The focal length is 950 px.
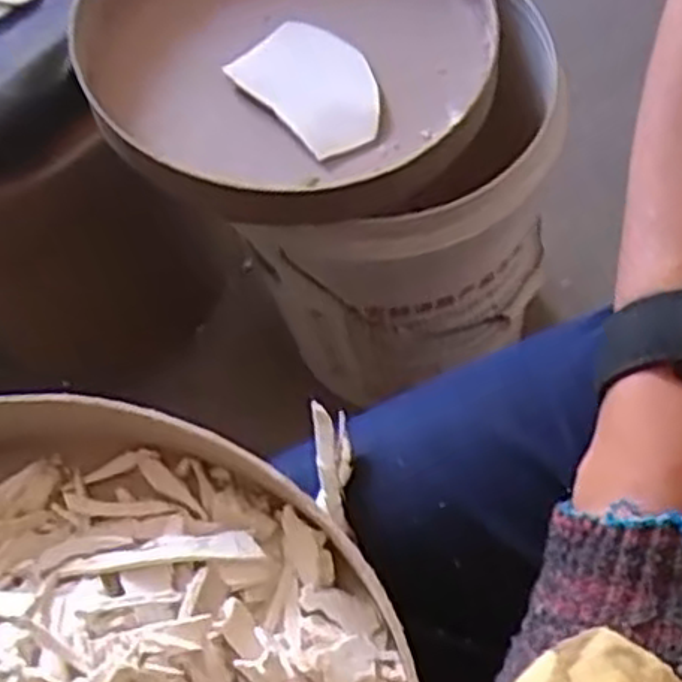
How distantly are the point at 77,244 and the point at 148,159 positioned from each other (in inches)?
11.26

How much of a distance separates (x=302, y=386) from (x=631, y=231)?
801 mm

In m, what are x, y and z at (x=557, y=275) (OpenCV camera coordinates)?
(0.230, -0.067, 0.992)

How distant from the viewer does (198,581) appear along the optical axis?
362 millimetres

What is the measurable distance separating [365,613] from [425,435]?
0.325 feet

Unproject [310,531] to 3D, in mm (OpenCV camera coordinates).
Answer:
(-11, 74, 367)

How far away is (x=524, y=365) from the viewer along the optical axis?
1.427 feet

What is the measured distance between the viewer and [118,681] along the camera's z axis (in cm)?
33.2

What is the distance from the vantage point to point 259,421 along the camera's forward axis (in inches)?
42.57

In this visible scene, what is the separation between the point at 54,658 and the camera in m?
0.345

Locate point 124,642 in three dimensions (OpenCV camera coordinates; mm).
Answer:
(-75, 109, 345)

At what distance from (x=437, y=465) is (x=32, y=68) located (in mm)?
515

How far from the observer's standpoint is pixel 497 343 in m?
0.884

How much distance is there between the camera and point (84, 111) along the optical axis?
785 millimetres

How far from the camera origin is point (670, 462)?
249 millimetres

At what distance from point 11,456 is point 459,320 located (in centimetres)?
47.3

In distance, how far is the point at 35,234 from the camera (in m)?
0.950
